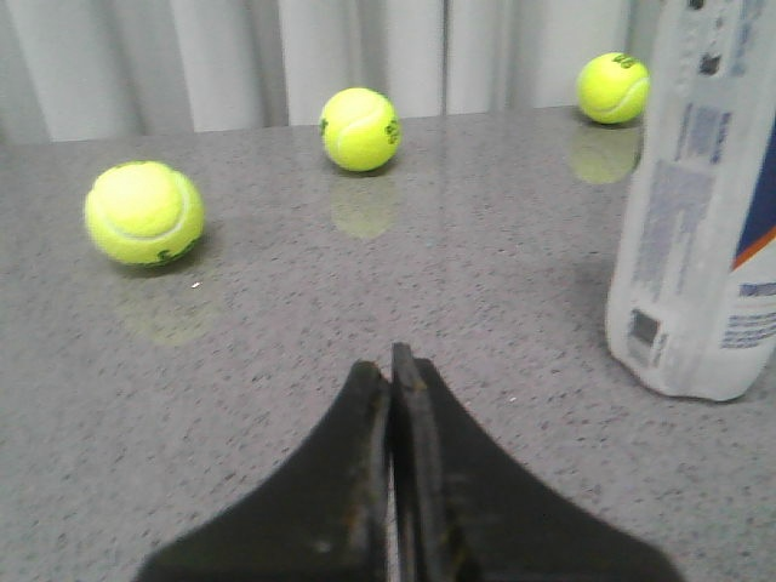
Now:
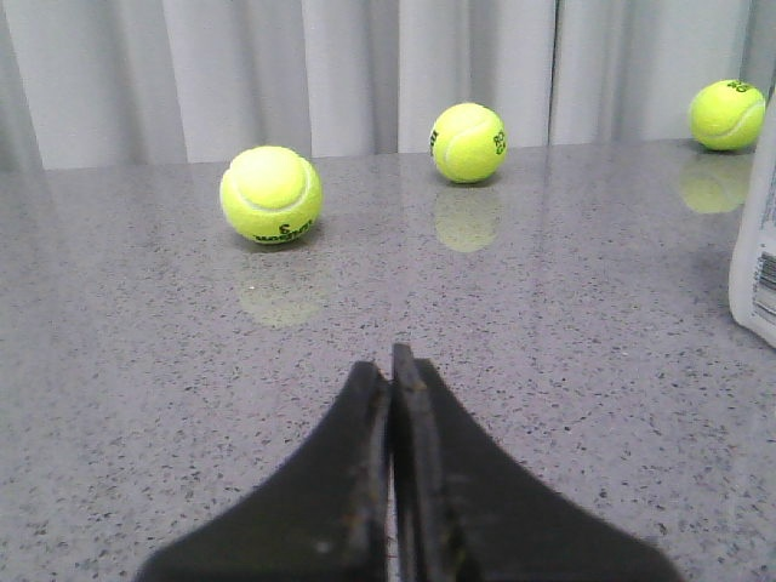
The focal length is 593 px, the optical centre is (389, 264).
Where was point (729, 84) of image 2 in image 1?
[614, 58]
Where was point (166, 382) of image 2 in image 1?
[39, 476]
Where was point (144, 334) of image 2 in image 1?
[11, 406]
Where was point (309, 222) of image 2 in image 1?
[192, 242]
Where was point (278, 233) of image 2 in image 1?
[157, 259]
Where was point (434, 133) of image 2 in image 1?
[324, 122]
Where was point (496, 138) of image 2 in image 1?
[388, 128]
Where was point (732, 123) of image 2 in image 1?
[618, 99]
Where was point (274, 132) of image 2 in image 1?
[150, 107]
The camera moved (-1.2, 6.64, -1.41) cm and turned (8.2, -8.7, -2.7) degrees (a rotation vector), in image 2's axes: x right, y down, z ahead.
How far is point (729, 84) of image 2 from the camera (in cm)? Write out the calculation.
Match in image 1: (614, 58)
Lens distortion: small
Without the rotation = (614, 58) rotated by (-8.2, 8.7, 2.7) degrees = (721, 151)
Disparity in y = 151 − 84 = 67 px
Pixels from centre = 151 − 264 = -113 px
Depth = (focal length × move down − pixels from centre × move ahead) / disparity = (593 × 6.64 − (-113) × (-1.41)) / 67 = (3937.52 − 159.33) / 67 = 3778.19 / 67 = 56.4 cm
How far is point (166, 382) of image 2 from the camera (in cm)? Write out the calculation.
Match in image 1: (39, 476)
Lens distortion: small
Without the rotation = (39, 476) rotated by (-8.2, 8.7, 2.7) degrees = (124, 542)
Disparity in y = 542 − 382 = 160 px
Pixels from centre = 542 − 264 = 278 px
Depth = (focal length × move down − pixels from centre × move ahead) / disparity = (593 × 6.64 − 278 × (-1.41)) / 160 = (3937.52 − (-391.98)) / 160 = 4329.5 / 160 = 27.1 cm
